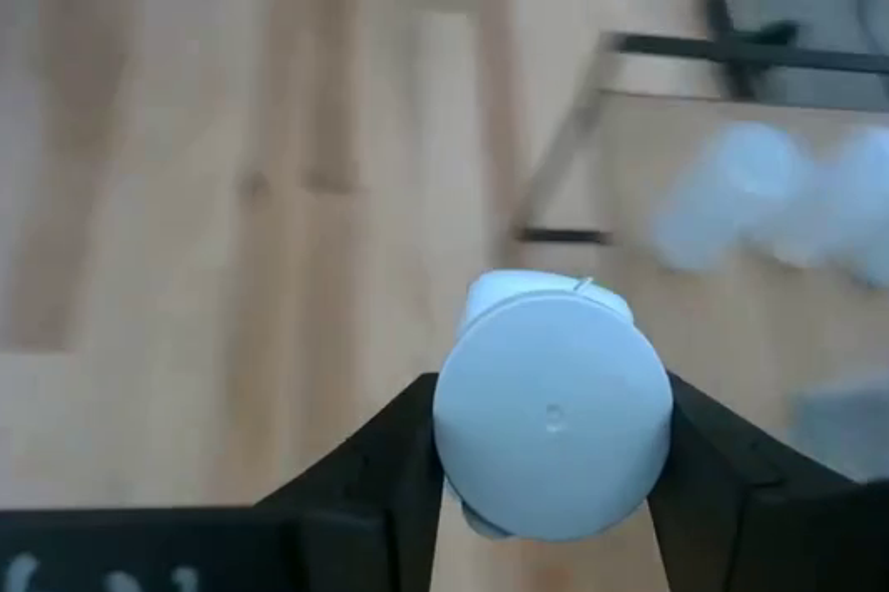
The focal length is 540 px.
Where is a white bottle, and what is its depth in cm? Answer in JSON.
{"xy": [864, 186], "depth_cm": 20.7}
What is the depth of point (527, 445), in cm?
8.7
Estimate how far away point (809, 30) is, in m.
0.515
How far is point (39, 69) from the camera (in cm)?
39.1
